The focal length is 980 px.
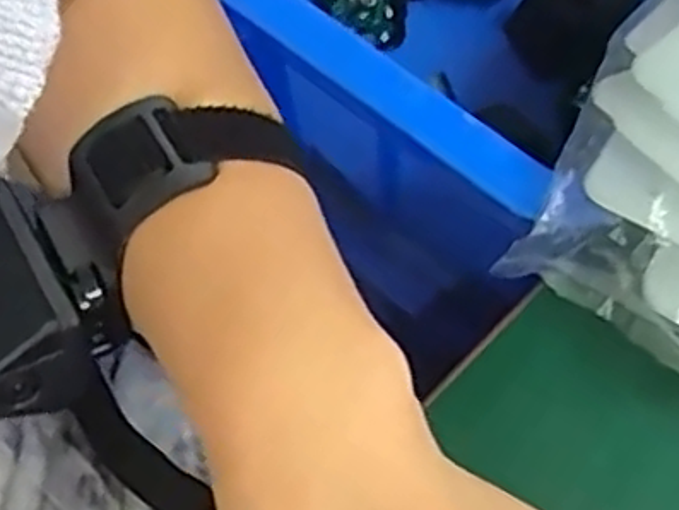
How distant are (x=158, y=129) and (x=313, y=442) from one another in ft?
0.311

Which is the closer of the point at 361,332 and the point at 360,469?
the point at 360,469

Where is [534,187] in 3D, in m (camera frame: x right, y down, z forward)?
(0.058, -0.021, 0.291)

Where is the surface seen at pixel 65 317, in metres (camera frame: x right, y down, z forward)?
(-0.070, 0.015, 0.254)

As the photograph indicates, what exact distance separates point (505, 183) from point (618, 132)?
0.036m

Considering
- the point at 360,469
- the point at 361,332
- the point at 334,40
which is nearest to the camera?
the point at 360,469

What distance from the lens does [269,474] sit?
0.218m

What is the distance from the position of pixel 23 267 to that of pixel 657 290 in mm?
171

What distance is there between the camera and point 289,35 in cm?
32.1

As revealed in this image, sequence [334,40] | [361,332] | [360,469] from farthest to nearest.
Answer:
1. [334,40]
2. [361,332]
3. [360,469]

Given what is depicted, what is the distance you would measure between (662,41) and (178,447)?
0.830 ft

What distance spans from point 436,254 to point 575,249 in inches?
4.35

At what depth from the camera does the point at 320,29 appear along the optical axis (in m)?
0.322

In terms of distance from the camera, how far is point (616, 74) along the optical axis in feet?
0.931

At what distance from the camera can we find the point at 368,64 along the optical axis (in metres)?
0.315

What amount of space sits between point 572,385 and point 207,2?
0.538 ft

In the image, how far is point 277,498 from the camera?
0.704ft

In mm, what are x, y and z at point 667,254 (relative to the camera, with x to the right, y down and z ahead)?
(88, -1, 263)

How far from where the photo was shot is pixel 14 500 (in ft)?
1.083

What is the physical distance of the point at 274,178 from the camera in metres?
0.265

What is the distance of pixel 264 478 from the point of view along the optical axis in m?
0.218
